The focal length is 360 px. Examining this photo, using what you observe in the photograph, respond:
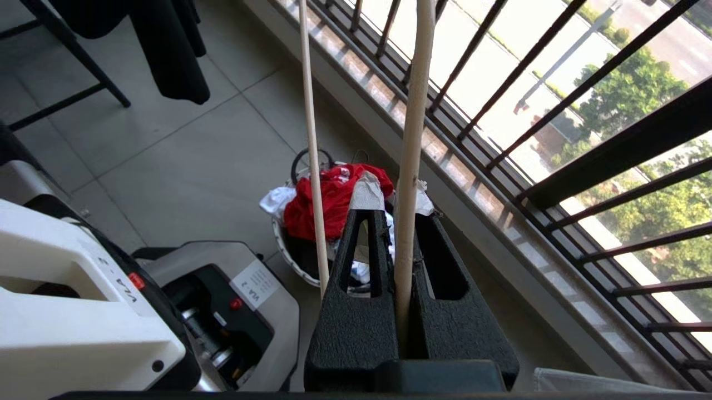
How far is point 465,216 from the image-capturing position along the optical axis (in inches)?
46.59

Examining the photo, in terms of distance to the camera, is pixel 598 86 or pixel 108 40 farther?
pixel 108 40

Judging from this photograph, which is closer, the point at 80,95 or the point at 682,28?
the point at 682,28

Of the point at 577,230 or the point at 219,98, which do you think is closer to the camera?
the point at 577,230

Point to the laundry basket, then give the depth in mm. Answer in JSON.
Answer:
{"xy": [281, 245], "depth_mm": 911}

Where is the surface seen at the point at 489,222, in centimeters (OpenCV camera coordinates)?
(38.8, 7.0, 109.3)

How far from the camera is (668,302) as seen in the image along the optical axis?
0.96 meters

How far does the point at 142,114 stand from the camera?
4.352ft

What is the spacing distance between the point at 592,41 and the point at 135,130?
139.7 centimetres

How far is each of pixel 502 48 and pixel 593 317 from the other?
2.575 feet

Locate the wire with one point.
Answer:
(295, 164)

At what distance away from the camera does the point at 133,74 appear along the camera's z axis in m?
1.38

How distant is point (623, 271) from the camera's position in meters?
1.01

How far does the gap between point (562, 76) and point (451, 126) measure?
36.3 cm

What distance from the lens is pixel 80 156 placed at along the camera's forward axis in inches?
48.93

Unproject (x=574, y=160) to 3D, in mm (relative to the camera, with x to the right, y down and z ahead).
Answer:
(520, -93, 879)

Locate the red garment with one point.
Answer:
(328, 203)

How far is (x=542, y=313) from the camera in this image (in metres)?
1.19

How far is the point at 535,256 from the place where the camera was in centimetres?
106.4

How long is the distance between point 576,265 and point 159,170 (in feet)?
4.49
